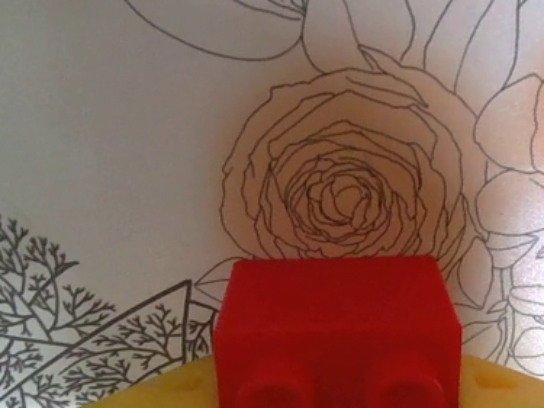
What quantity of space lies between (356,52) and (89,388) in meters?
0.072

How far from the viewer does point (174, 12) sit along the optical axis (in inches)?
3.01

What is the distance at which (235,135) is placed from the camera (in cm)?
8.2

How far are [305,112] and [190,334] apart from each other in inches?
1.64

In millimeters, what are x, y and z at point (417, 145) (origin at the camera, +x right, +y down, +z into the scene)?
(21, -8, 80)

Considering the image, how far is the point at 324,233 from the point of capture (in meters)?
0.087

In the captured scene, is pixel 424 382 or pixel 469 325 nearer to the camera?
pixel 424 382

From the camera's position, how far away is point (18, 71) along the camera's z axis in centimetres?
8.1

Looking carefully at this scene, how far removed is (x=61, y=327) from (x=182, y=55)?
49 millimetres

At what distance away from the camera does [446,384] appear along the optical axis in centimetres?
7.2

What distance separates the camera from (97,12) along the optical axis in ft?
0.254

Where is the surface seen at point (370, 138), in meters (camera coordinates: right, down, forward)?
(0.014, -0.009, 0.081)

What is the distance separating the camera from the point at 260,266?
87 millimetres

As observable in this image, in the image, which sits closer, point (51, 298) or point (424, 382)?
point (424, 382)

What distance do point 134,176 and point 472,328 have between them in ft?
0.193

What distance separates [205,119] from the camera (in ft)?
0.268

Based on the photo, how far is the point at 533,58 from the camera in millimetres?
74

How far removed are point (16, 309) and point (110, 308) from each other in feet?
0.050

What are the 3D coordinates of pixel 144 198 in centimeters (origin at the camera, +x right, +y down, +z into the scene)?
(-1.9, -0.1, 8.7)

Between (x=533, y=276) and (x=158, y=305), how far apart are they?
0.197 ft
